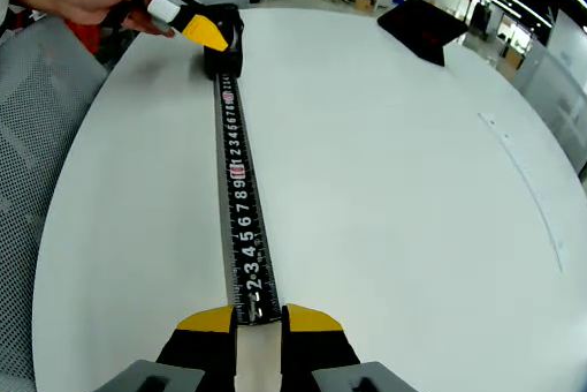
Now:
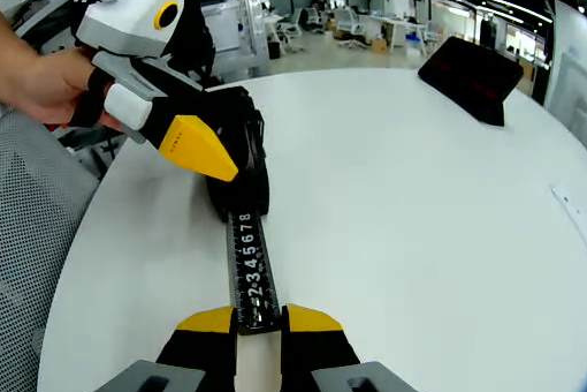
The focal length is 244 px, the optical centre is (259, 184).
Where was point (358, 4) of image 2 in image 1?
out of view
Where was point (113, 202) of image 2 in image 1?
[125, 80]
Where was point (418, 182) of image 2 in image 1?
[348, 75]
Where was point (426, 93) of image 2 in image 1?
[378, 34]
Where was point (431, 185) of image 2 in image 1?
[358, 78]
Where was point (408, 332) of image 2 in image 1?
[329, 138]
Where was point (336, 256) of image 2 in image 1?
[283, 97]
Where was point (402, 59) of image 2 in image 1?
hidden
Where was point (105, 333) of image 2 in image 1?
[122, 145]
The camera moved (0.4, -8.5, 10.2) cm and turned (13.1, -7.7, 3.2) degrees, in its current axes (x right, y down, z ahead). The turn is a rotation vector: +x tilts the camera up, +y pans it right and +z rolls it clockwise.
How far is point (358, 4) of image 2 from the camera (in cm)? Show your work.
Match in image 1: out of view, so can't triangulate
Depth ≈ 397.8 cm
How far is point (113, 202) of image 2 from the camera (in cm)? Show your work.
Match in image 1: (125, 80)
Lens distortion: too large to triangulate
Depth ≈ 22.6 cm
